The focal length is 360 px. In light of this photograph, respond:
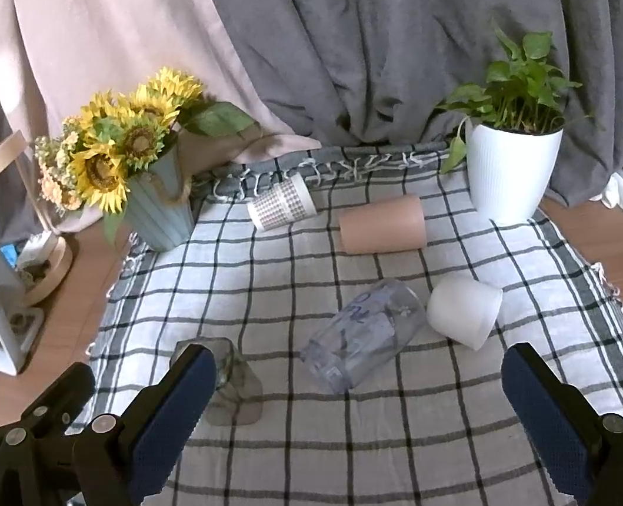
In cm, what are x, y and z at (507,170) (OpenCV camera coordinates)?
(25.0, -10.6, 40.8)

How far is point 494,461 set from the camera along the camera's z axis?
25.6 cm

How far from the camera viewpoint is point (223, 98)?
56.0 centimetres

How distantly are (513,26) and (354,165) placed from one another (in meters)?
0.35

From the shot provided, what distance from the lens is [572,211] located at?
46.6cm

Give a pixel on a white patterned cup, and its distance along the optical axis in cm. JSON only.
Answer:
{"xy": [283, 201], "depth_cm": 52.6}

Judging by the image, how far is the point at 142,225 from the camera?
52.8 cm

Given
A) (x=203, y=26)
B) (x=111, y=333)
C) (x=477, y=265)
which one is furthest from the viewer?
(x=203, y=26)

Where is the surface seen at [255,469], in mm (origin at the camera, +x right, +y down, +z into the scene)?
(-60, 207, 302)

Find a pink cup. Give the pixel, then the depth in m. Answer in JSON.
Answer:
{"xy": [383, 223], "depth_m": 0.443}

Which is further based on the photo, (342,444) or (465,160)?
(465,160)

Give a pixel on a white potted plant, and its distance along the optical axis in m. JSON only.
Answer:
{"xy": [512, 170], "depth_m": 0.403}

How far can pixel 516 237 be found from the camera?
1.462ft

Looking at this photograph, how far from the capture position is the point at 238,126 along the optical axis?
53.0 cm

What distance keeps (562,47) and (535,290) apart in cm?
35.0

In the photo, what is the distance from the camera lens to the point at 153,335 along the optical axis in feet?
1.46

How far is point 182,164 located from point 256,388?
352mm

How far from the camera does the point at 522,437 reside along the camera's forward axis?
0.862 feet

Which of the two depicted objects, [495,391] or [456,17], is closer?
[495,391]

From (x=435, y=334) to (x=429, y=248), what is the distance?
13.7 centimetres

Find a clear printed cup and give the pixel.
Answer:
[365,338]
